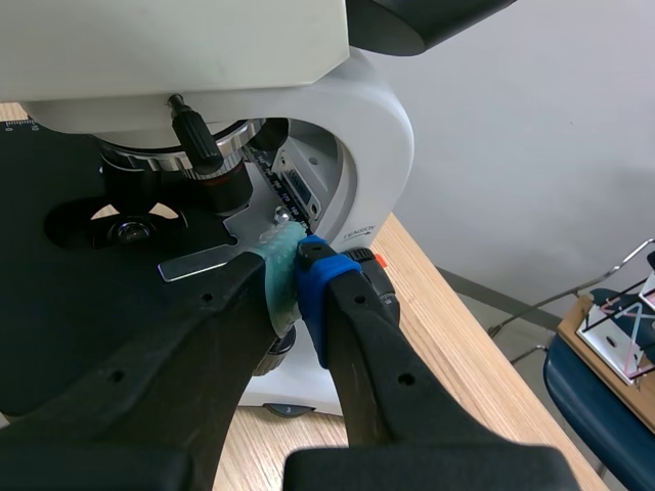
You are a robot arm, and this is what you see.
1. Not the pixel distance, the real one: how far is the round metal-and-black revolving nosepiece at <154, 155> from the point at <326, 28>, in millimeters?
~74mm
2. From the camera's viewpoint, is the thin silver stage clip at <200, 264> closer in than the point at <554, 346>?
yes
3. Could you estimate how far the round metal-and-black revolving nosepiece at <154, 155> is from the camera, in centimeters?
~14cm
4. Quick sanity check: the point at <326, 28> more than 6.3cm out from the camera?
yes
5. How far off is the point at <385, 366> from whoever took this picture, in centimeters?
~7cm
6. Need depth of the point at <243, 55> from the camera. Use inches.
~4in
